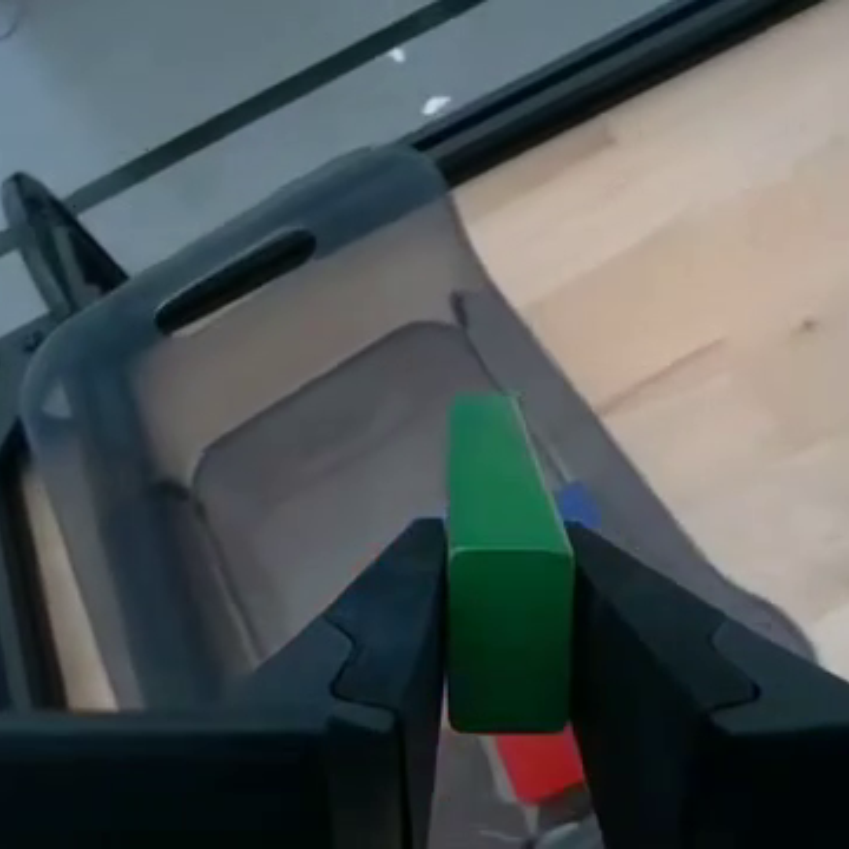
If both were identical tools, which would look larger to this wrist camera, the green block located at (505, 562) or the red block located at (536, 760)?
the green block
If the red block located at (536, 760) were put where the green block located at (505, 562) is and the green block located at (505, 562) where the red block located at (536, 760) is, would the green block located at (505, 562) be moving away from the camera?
yes
